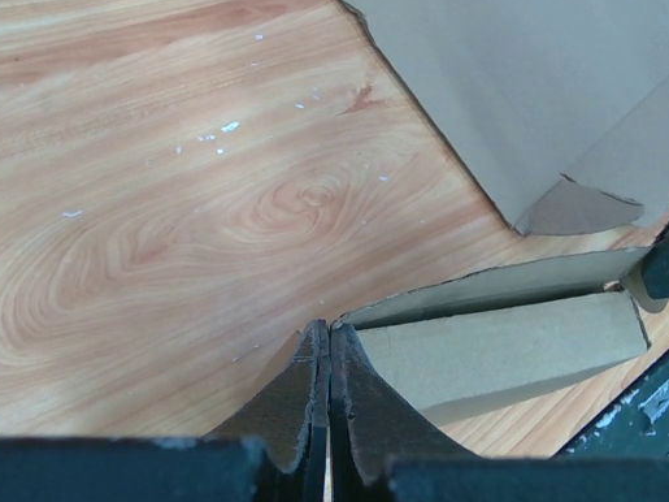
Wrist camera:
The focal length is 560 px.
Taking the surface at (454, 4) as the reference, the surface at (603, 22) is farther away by 53 millimetres.
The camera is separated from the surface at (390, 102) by 299 millimetres.
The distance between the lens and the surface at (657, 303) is 196 millimetres.
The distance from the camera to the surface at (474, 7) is 342 millimetres.
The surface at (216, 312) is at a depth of 231 millimetres.
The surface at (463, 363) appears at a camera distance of 164 millimetres.
